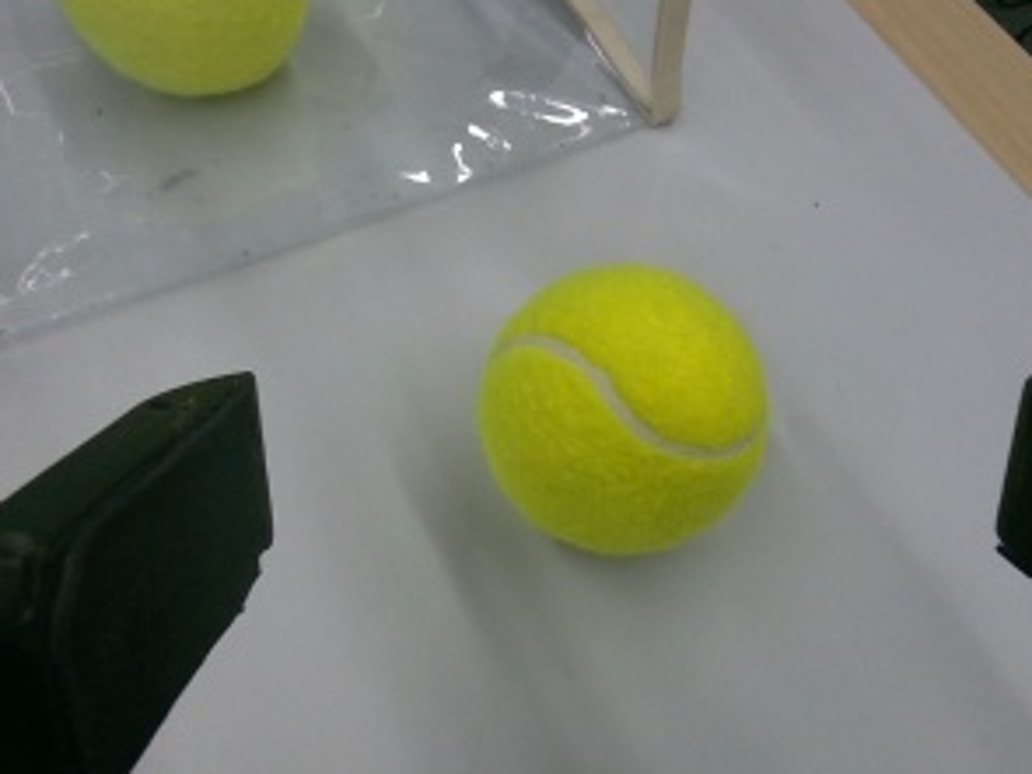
is the tennis ball at pixel (624,383) over 100 mm wide
(yes/no)

No.

Can you tell how far the tennis ball at pixel (624,383) is from the camera? [mm] No need to be exact.

149 mm.

